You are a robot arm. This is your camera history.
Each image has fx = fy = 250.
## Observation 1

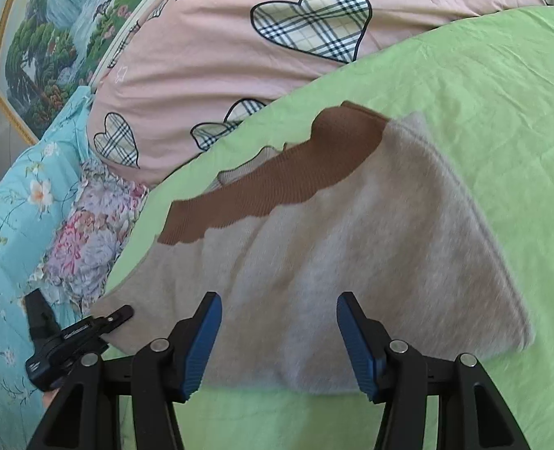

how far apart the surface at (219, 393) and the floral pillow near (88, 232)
69.0 cm

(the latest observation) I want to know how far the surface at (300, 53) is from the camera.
41.2 cm

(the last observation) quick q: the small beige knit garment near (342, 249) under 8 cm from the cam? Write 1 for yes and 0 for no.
0

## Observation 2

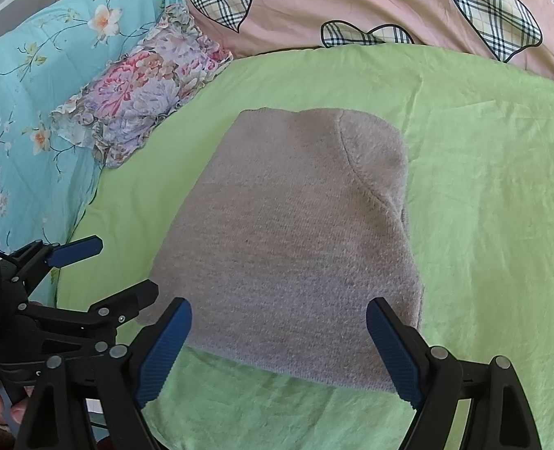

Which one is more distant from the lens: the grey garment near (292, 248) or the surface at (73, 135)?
the surface at (73, 135)

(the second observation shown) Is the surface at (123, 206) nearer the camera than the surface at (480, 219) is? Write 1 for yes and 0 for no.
0

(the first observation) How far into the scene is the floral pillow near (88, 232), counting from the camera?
63.1 cm

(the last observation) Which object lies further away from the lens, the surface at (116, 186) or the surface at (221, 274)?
the surface at (116, 186)

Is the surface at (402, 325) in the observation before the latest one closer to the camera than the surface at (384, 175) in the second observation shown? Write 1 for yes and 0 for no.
1

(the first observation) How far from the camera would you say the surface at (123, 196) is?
74.7 cm

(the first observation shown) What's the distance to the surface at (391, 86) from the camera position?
32.1 cm

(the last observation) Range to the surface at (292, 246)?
19.5 cm

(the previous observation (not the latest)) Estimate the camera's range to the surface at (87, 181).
65.8 cm

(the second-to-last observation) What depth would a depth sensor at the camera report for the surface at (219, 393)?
20.8 cm

